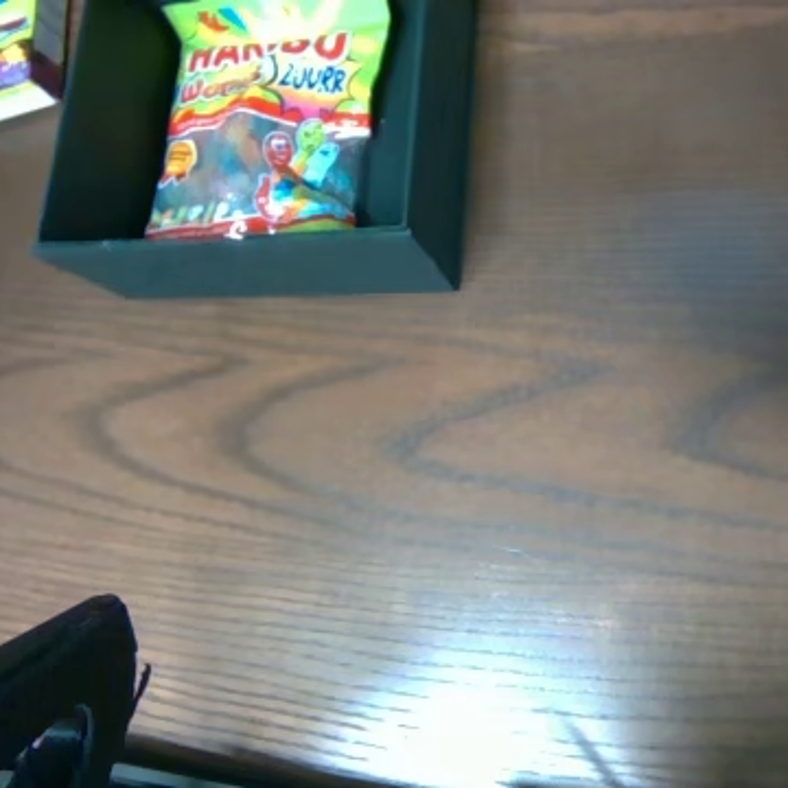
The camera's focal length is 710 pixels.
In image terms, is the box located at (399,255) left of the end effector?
yes
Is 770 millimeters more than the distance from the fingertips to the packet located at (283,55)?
yes
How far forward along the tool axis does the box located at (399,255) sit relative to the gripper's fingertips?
24.8 centimeters
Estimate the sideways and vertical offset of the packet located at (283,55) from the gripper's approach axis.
left 10.7 centimeters, then up 7.8 centimeters
